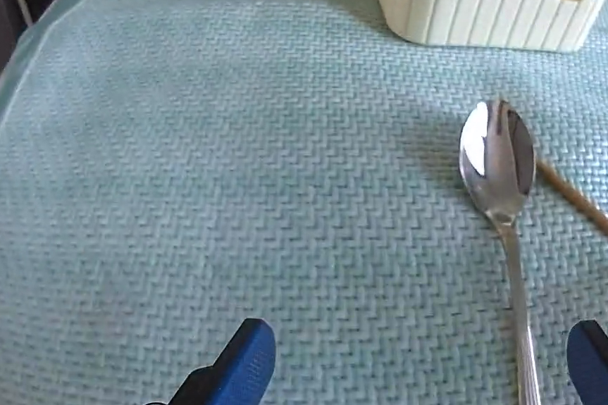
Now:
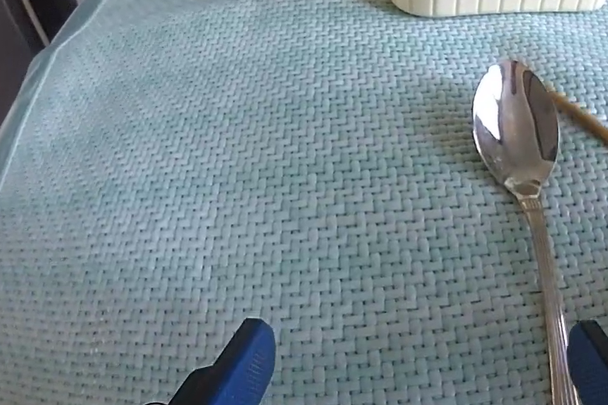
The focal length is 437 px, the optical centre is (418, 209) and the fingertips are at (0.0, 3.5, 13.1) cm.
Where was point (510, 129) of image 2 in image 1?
[493, 165]
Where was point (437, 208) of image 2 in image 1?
[423, 228]
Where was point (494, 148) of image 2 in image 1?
[476, 179]
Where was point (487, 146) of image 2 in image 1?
[470, 176]
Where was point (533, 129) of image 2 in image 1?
[514, 166]
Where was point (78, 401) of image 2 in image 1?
[74, 390]
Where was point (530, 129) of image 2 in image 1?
[511, 166]
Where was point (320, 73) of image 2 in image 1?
[318, 88]
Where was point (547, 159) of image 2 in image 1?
[523, 193]
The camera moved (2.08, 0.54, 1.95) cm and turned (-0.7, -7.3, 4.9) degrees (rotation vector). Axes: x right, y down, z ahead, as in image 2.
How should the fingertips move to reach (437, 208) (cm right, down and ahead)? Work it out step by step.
Same point in image 1: (423, 228)
Lens distortion: small
With the camera's turn undone = (423, 228) rotated by (0.7, 7.3, -4.9) degrees = (480, 220)
Shift in x = 480 - 437 = 43 px
Pixels from centre = 480 - 418 = 62 px
Depth = (focal length * move right - pixels from centre * move ahead) / shift = (437 * 2.08 - 62 * 1.95) / 43 = (908.96 - 120.9) / 43 = 788.06 / 43 = 18.3 cm
Right of the camera = (x - centre x) * depth / focal length = (437 - 418) * 18.3 / 437 = 0.8 cm
Down from the camera = (y - centre y) * depth / focal length = (208 - 209) * 18.3 / 437 = 0.0 cm
From the fingertips = (right, down, depth) - fingertips = (0.8, 0.0, 18.3) - (0.0, 3.5, 13.1) = (0.8, -3.5, 5.2) cm
Between the fingers? no
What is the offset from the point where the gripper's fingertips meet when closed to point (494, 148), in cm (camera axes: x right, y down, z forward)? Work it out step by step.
Same point in image 1: (476, 179)
Lens distortion: small
With the camera's turn undone = (476, 179) rotated by (0.7, 7.3, -4.9) degrees = (531, 165)
Shift in x = 531 - 494 = 37 px
Pixels from centre = 531 - 418 = 113 px
Depth = (focal length * move right - pixels from centre * move ahead) / shift = (437 * 2.08 - 113 * 1.95) / 37 = (908.96 - 220.35) / 37 = 688.61 / 37 = 18.6 cm
Right of the camera = (x - centre x) * depth / focal length = (494 - 418) * 18.6 / 437 = 3.2 cm
Down from the camera = (y - centre y) * depth / focal length = (148 - 209) * 18.6 / 437 = -2.6 cm
From the fingertips = (right, down, depth) - fingertips = (3.2, -2.6, 18.6) - (0.0, 3.5, 13.1) = (3.2, -6.1, 5.5) cm
Between the fingers? no
